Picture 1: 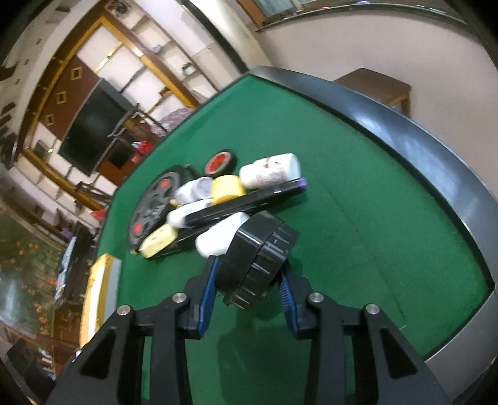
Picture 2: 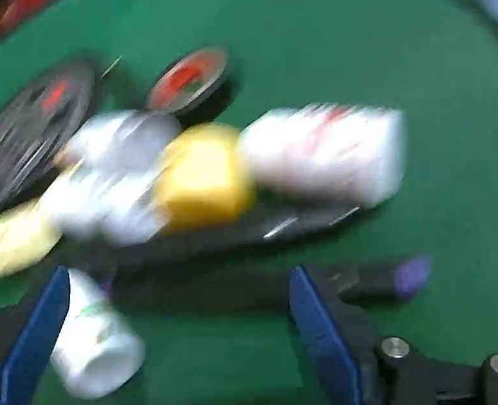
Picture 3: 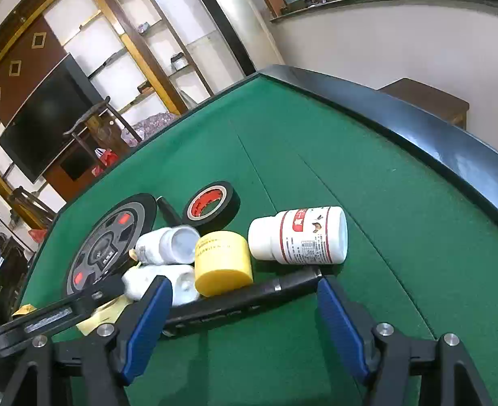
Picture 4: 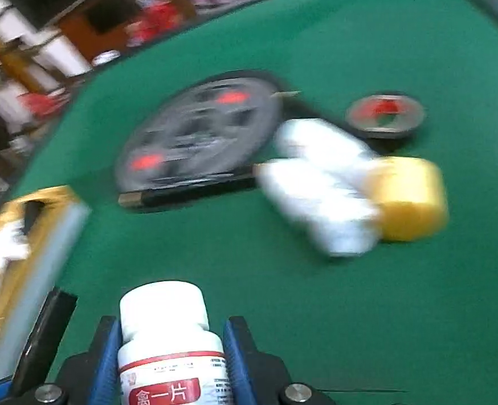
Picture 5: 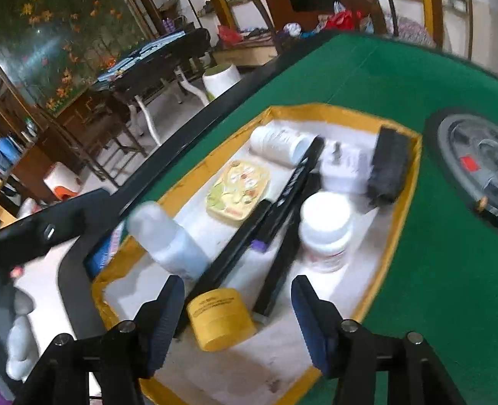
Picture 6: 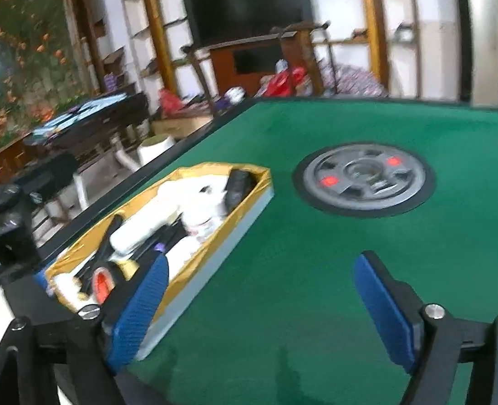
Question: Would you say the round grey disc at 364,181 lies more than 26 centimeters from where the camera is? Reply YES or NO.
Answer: YES.

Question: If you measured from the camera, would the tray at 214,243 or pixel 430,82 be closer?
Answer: The tray at 214,243, it seems.

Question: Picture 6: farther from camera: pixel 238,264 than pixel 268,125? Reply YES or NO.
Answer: NO.

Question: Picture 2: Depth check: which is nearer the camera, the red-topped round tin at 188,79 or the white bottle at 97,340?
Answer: The white bottle is nearer the lens.

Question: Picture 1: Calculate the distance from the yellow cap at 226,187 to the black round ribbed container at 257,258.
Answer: Roughly 14.8 centimeters in a straight line.

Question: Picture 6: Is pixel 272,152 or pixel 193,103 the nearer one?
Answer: It looks like pixel 272,152 is nearer.

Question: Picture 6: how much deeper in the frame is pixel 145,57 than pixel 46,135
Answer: 141.9 centimeters behind.

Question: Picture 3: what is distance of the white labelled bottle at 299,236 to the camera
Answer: 14.5 centimeters.

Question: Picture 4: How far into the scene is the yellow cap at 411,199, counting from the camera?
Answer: 18.0 centimeters, roughly.

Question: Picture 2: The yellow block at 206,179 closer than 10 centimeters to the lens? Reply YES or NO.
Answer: NO.

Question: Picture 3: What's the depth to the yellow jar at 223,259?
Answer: Somewhere near 15.7 centimeters.

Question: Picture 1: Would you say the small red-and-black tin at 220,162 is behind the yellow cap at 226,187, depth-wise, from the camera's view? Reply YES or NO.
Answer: YES.

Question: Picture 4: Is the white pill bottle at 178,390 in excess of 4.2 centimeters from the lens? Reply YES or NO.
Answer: YES.

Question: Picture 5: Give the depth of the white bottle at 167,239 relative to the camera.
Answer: I'd estimate 15.9 centimeters.

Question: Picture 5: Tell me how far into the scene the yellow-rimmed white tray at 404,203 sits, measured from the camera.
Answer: It's about 14.6 centimeters away.

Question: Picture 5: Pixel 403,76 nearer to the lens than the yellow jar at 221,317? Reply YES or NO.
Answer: NO.

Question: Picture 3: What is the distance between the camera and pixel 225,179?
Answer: 30.2 centimeters.

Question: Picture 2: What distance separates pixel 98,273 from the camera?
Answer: About 19.8 centimeters.

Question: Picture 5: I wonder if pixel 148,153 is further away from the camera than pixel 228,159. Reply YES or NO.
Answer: YES.

